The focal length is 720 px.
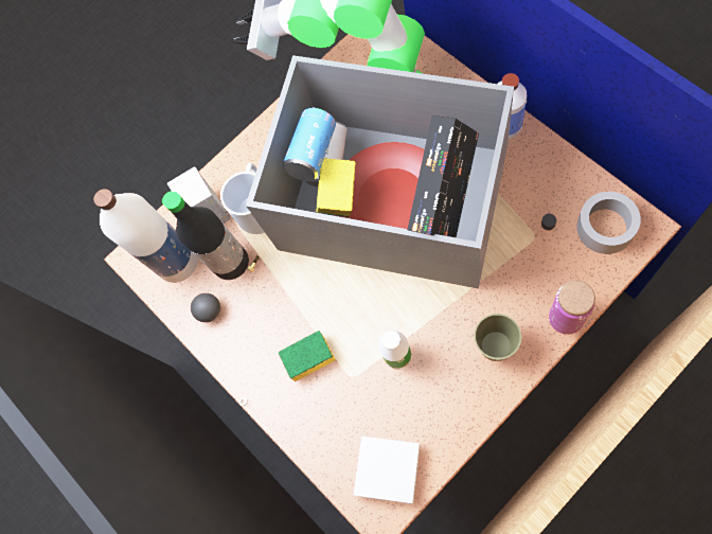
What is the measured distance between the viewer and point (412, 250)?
48.43 inches

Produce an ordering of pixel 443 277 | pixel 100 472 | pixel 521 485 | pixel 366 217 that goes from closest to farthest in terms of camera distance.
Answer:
pixel 100 472
pixel 443 277
pixel 366 217
pixel 521 485

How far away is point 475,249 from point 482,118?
12.10 inches

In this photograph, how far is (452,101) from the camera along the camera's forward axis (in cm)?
129.8

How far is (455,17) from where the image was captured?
154.3 cm

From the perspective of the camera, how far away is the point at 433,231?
3.782ft

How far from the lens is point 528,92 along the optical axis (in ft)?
5.072

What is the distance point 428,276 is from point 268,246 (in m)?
0.327

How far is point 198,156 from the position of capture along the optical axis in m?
2.292

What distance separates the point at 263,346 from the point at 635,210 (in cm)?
73.4

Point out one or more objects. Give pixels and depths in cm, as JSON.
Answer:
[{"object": "bottle", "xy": [395, 350], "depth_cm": 121.6}, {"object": "ball", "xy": [205, 307], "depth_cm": 135.5}, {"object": "sponge", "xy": [306, 356], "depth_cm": 131.1}, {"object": "box", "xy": [387, 469], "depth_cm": 123.5}]

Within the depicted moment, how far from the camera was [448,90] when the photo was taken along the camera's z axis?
1.268 metres

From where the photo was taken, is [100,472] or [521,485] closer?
[100,472]

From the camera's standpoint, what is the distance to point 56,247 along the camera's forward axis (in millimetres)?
2259

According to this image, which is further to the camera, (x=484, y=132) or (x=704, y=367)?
(x=704, y=367)

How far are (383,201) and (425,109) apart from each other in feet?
0.648

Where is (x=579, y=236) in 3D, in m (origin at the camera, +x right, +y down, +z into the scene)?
(0.421, -0.057, 1.350)

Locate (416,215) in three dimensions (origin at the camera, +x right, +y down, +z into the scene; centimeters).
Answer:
(9.8, -8.3, 116.0)
